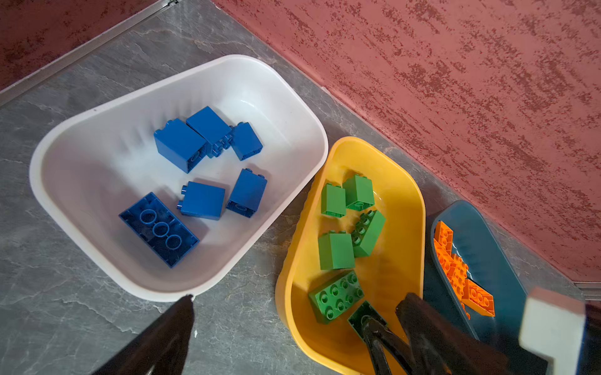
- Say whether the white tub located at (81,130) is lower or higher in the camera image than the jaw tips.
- Higher.
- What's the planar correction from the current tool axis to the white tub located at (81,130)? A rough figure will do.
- 17 cm to the left and 5 cm up.
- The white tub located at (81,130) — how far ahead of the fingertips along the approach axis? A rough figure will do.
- 11 cm.
